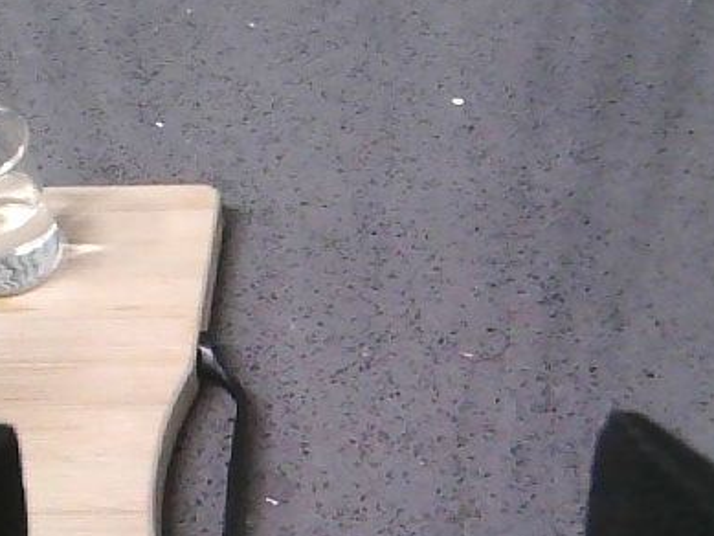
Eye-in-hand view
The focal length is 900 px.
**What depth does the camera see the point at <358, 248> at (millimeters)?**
I'd estimate 388 millimeters.

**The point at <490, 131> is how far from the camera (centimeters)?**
44.2 centimeters, roughly.

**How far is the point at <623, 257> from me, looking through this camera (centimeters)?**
The camera is 38.1 centimeters from the point at <623, 257>.

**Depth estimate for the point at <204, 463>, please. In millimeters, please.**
Close to 317 millimeters.

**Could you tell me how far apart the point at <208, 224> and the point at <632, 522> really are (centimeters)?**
My estimate is 28.9 centimeters.

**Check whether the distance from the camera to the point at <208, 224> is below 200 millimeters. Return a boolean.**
false

